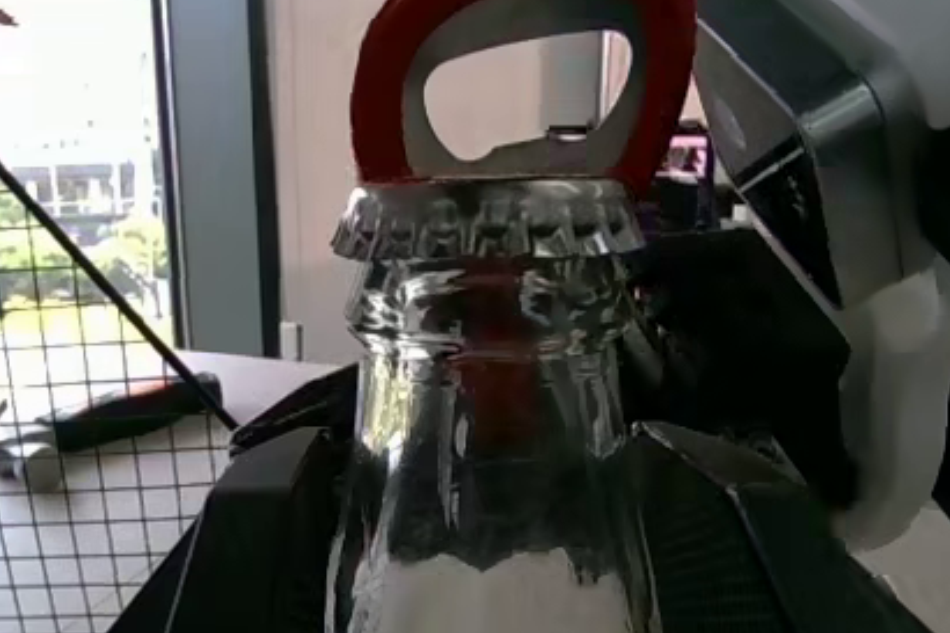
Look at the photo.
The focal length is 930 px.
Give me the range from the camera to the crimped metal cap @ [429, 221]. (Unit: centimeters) roughly 8.0 centimeters
